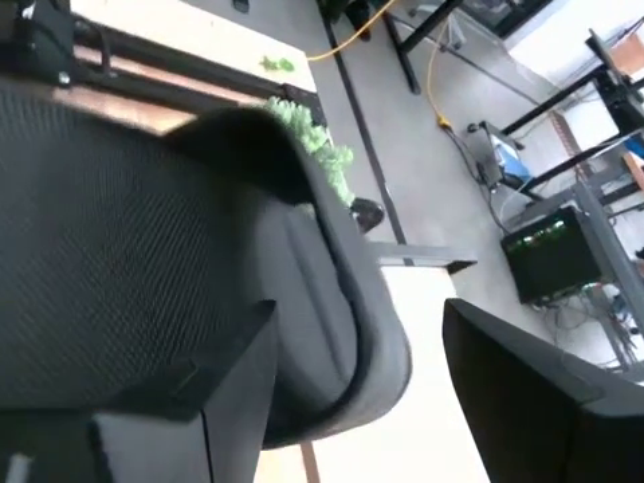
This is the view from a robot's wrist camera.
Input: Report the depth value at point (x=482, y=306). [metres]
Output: About 2.421 metres.
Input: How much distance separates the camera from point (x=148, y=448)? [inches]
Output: About 1.7 inches.
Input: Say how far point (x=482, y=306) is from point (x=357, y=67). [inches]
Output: About 63.5 inches.
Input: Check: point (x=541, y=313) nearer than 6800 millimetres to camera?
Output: Yes.
